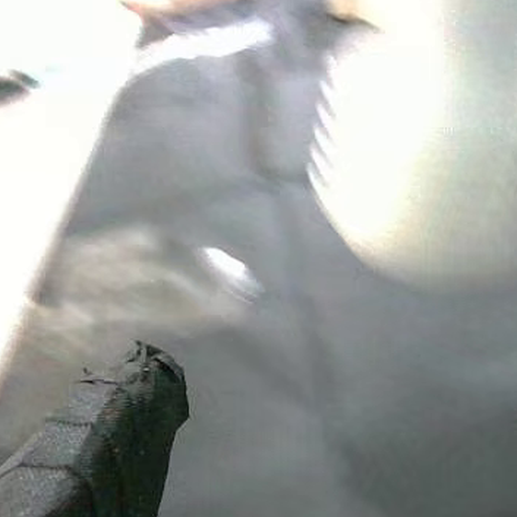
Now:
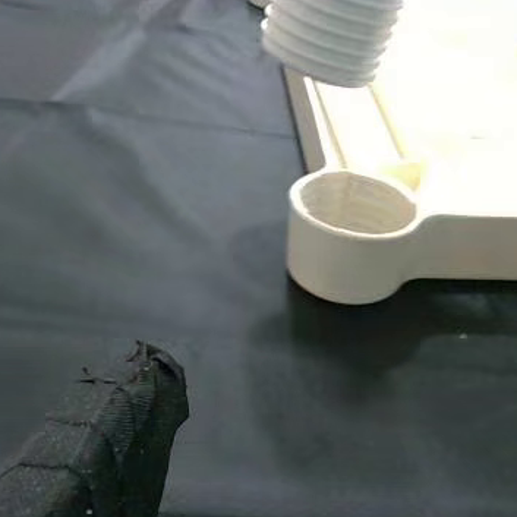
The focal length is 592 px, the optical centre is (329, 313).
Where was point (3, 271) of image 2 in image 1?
[408, 369]
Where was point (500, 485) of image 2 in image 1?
out of view
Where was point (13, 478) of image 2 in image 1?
on the gripper
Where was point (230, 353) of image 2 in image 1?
out of view
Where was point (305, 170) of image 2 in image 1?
out of view
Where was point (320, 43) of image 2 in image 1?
moved
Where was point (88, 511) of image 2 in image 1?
on the gripper
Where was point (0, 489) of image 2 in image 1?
on the gripper
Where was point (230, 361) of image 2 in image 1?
out of view
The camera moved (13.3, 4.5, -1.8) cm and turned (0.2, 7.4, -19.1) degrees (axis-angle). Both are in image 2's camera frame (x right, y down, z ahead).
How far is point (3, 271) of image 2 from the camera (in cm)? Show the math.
In image 1: (408, 369)
Lens distortion: small
With the camera's turn undone = (408, 369) rotated by (-0.2, -7.4, 19.1) degrees = (310, 381)
Parallax in x = 310 − 3 = 307 px
Pixels from centre = 310 − 329 = -19 px
Depth = (focal length × move right − pixels from centre × move ahead) / parallax = (592 × 13.3 − (-19) × (-1.8)) / 307 = (7873.6 − 34.2) / 307 = 7839.4 / 307 = 25.5 cm
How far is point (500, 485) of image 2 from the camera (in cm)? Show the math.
In image 1: out of view, so can't triangulate
Depth by eye ≈ 19.6 cm
